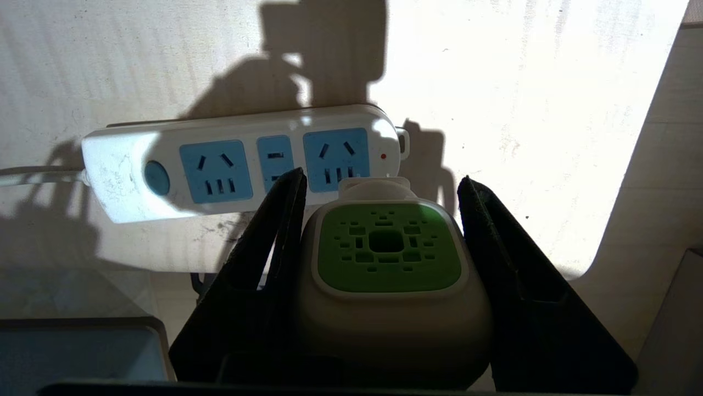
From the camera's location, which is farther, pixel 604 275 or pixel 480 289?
pixel 604 275

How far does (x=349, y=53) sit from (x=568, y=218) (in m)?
0.211

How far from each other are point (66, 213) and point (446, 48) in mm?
295

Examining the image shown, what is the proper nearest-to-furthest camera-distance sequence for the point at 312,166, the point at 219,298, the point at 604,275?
1. the point at 219,298
2. the point at 312,166
3. the point at 604,275

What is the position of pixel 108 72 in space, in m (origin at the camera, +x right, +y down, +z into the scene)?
(-0.160, -0.082, 0.230)

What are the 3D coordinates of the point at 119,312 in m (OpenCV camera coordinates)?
(-0.823, 0.407, 1.239)

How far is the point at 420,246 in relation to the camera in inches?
3.67

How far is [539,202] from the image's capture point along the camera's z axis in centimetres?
27.2

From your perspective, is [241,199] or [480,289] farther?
[241,199]

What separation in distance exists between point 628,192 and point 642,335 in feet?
2.019

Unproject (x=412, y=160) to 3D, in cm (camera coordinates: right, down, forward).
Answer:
(4.3, -2.6, 25.4)

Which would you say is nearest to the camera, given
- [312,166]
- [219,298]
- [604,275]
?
[219,298]

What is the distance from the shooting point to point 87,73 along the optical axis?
23.0cm

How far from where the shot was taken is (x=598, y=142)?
255mm

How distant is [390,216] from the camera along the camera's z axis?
0.103 metres

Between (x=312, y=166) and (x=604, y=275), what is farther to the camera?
(x=604, y=275)

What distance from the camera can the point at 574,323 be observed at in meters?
0.073

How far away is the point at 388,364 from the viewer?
0.076m

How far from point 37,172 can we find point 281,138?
18.9 centimetres

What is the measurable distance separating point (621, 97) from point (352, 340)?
10.55 inches

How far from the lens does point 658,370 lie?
49.39 inches

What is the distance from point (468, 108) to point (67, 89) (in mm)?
271

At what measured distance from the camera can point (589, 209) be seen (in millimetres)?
274
